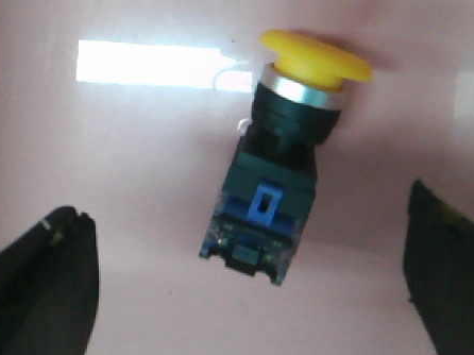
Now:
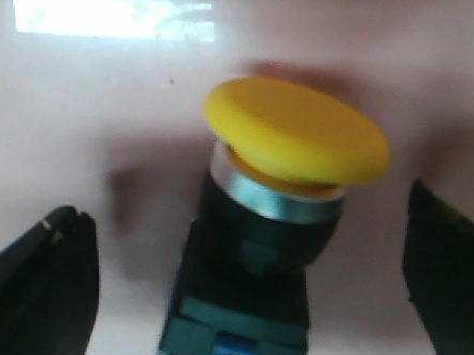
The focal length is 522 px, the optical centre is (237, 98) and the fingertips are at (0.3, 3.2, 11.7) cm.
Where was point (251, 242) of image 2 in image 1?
[284, 118]
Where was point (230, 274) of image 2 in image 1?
[268, 145]
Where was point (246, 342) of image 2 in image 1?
[277, 186]
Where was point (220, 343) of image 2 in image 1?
[261, 184]
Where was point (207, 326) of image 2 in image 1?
[253, 174]
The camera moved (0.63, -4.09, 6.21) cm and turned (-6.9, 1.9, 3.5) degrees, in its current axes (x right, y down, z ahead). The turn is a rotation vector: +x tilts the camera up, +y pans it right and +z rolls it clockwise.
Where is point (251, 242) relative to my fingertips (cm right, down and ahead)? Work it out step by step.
Match in image 1: (284, 118)
Lens distortion: small
Corrected for the turn = (284, 118) rotated by (6.9, -1.9, -3.5) degrees = (266, 53)
Parallax in y = 53 - 242 = -189 px
Pixels from centre = 53 - 98 = -45 px
Depth = (focal length * move down - pixels from centre * move ahead) / parallax = (522 * (-4.09) - (-45) * 6.21) / (-189) = (-2134.98 - (-279.45)) / (-189) = -1855.53 / (-189) = 9.8 cm
Right of the camera = (x - centre x) * depth / focal length = (251 - 237) * 9.8 / 522 = 0.3 cm
Down from the camera = (y - centre y) * depth / focal length = (242 - 98) * 9.8 / 522 = 2.7 cm
Offset = (right, down, depth) - fingertips = (0.3, 2.7, 9.8) - (0.3, 3.2, 11.7) = (0.0, -0.5, -1.9) cm
Between the fingers? maybe
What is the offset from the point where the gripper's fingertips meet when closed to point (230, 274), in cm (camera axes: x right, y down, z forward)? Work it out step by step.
Match in image 1: (268, 145)
Lens distortion: small
Corrected for the turn = (268, 145) rotated by (6.9, -1.9, -3.5) degrees = (251, 81)
Parallax in y = 81 - 274 = -193 px
Pixels from centre = 81 - 98 = -17 px
Depth = (focal length * move down - pixels from centre * move ahead) / parallax = (522 * (-4.09) - (-17) * 6.21) / (-193) = (-2134.98 - (-105.57)) / (-193) = -2029.41 / (-193) = 10.5 cm
Right of the camera = (x - centre x) * depth / focal length = (230 - 237) * 10.5 / 522 = -0.1 cm
Down from the camera = (y - centre y) * depth / focal length = (274 - 98) * 10.5 / 522 = 3.5 cm
Offset = (right, down, depth) - fingertips = (-0.1, 3.5, 10.5) - (0.3, 3.2, 11.7) = (-0.4, 0.3, -1.2) cm
Between the fingers? yes
